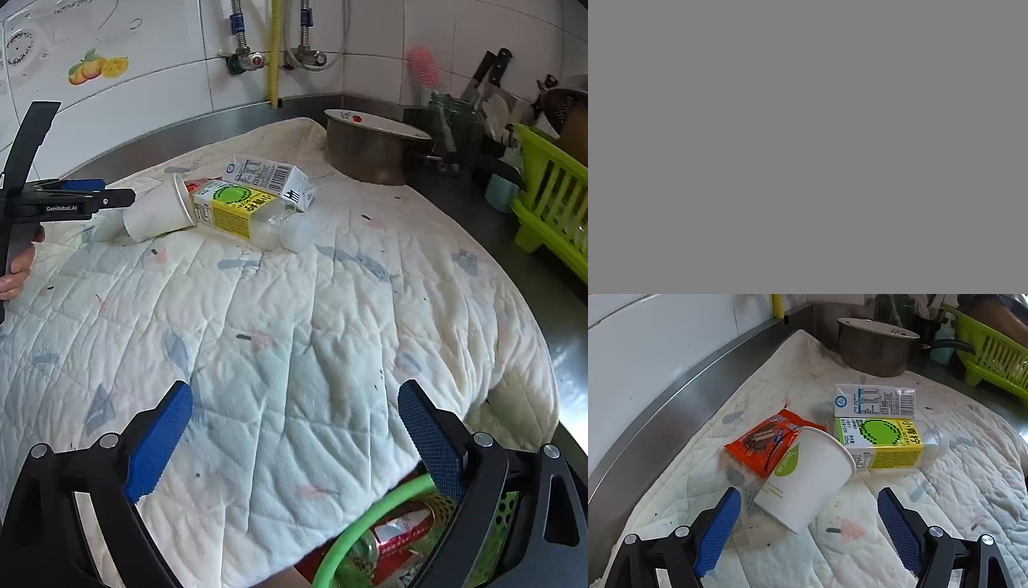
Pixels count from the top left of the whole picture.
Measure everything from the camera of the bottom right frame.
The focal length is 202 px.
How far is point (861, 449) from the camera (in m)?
0.203
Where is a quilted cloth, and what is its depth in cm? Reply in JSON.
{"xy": [840, 569], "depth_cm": 15.8}
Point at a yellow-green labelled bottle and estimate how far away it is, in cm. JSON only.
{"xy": [886, 442], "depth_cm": 20.6}
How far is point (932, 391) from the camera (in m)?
0.354
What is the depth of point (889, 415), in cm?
23.4
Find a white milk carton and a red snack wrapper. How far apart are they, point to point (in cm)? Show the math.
White milk carton: at (875, 401), depth ≈ 23.7 cm
Red snack wrapper: at (768, 442), depth ≈ 23.6 cm
Gap in the image plane ≈ 13.8 cm
Depth gap = 23.7 − 23.6 = 0.1 cm
Straight-line distance = √(gap in the image plane² + depth gap²) = √(13.8² + 0.1²) = 13.8 cm
